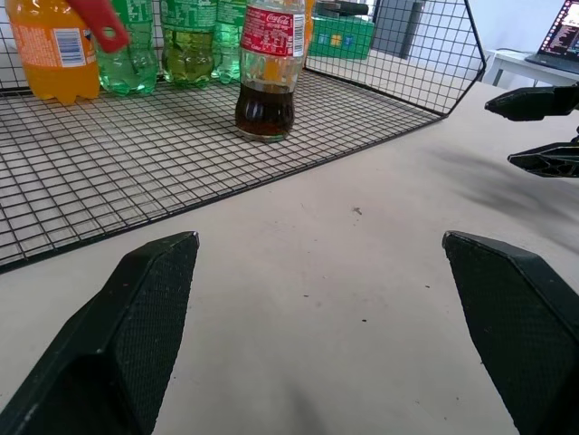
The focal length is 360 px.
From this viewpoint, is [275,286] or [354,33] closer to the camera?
[275,286]

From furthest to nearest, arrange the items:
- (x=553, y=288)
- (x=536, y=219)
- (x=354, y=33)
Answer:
(x=354, y=33) > (x=536, y=219) > (x=553, y=288)

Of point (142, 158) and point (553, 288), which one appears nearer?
point (553, 288)

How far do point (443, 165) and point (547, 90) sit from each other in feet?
0.331

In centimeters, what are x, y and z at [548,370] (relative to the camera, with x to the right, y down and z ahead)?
(4.5, 2.7, 6.3)

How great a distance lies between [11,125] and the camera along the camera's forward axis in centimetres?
28.2

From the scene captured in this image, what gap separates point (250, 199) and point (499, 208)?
0.610ft

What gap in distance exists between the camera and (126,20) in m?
0.325

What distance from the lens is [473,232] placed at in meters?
0.238

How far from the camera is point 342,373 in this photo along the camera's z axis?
0.466 feet

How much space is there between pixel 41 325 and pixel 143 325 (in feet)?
0.351

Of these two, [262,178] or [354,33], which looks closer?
[262,178]

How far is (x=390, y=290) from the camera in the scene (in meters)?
0.185

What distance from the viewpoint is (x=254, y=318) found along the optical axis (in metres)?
0.160

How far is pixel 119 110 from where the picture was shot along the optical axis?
34.1 cm

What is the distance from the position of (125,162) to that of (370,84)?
0.422 meters

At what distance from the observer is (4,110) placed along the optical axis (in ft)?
0.998

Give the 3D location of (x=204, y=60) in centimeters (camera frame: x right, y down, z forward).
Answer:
(-10.1, -17.9, 40.2)

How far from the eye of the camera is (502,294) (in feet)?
0.249

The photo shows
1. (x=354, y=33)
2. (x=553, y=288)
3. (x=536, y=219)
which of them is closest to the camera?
(x=553, y=288)

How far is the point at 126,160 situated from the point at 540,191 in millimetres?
334

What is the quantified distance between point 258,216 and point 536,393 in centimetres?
17.5

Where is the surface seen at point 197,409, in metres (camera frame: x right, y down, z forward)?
(-0.033, 0.066, 0.123)
